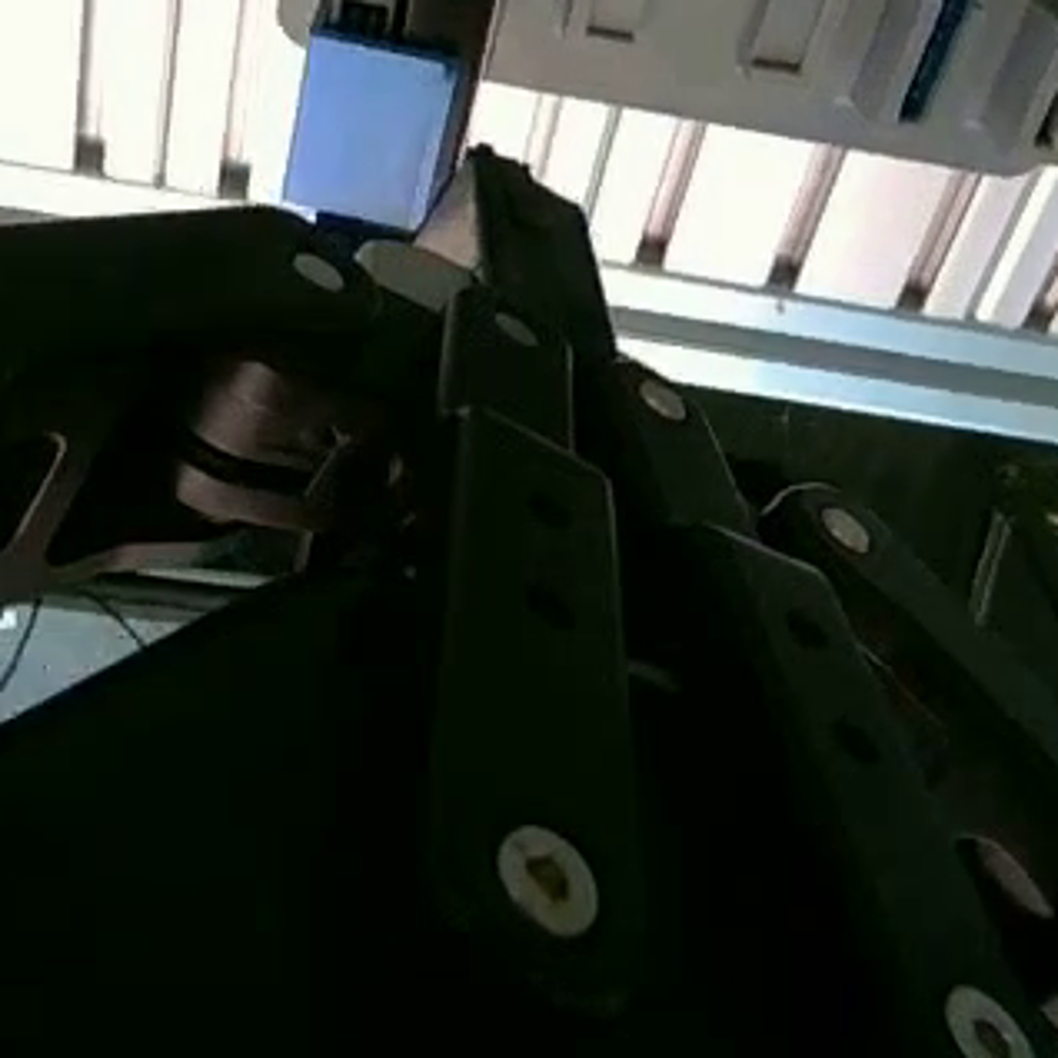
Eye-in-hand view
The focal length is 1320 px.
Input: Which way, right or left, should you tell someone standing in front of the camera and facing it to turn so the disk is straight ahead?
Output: Right.
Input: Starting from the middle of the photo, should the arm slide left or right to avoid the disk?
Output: Right.
